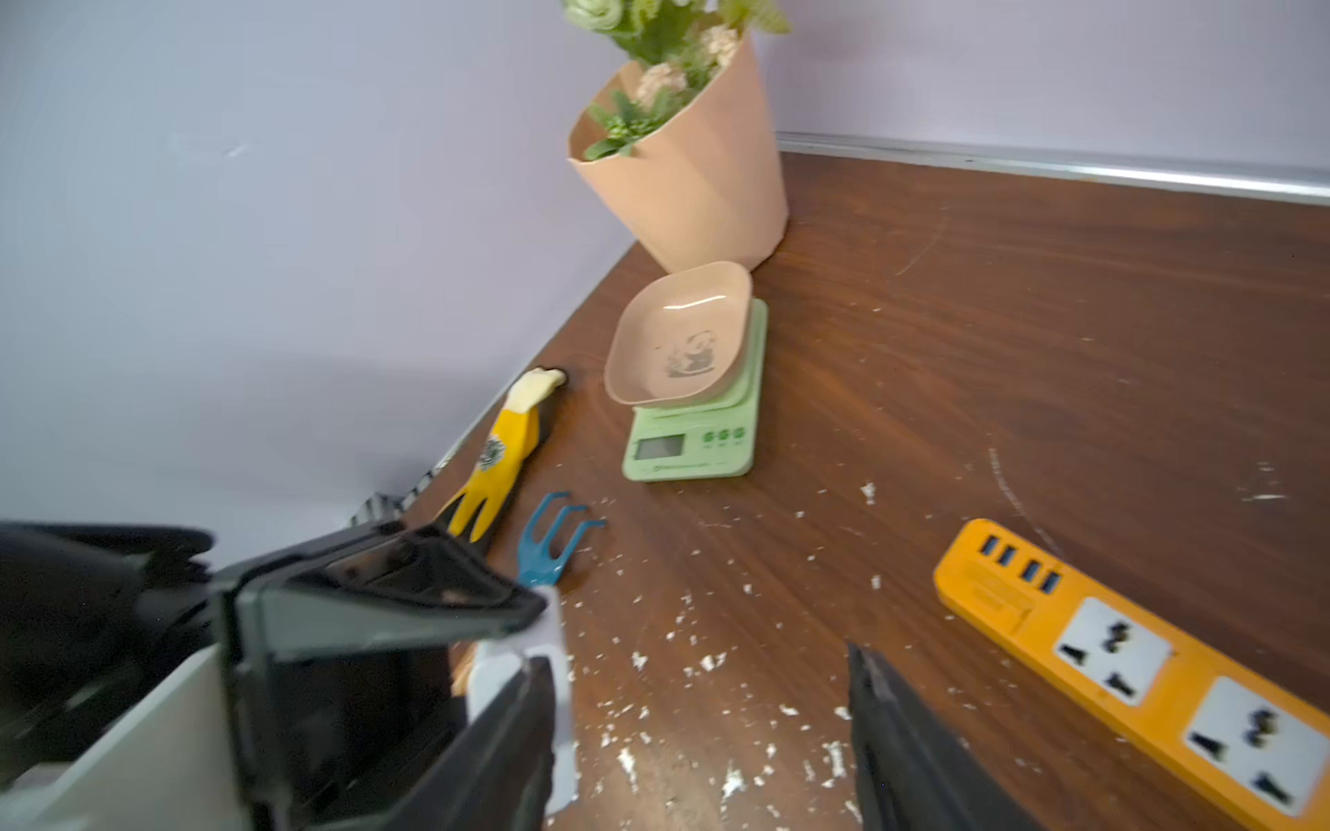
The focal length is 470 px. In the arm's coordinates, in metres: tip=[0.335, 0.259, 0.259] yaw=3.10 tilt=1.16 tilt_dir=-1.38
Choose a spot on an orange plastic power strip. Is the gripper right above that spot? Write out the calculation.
Orange plastic power strip: pixel (1235, 734)
Where the gripper would land: (894, 757)
Offset right in the image ~ 0.140 m
Offset up in the image ~ 0.004 m
Image right, in the arm's axes = (cos(yaw), sin(yaw)) = (cos(3.10), sin(3.10)) = (-0.999, 0.042)
Image up, in the arm's axes = (-sin(yaw), cos(yaw)) = (-0.042, -0.999)
Move = offset right * image right + offset up * image up = 0.140 * (-0.999, 0.042) + 0.004 * (-0.042, -0.999) = (-0.140, 0.002) m
New position = tip + move = (0.335, 0.259) + (-0.140, 0.002) = (0.195, 0.261) m
Distance to move = sqrt((-0.140)**2 + 0.002**2) = 0.140 m
Lined up (within 0.02 m)? 0.140 >= 0.02, so no
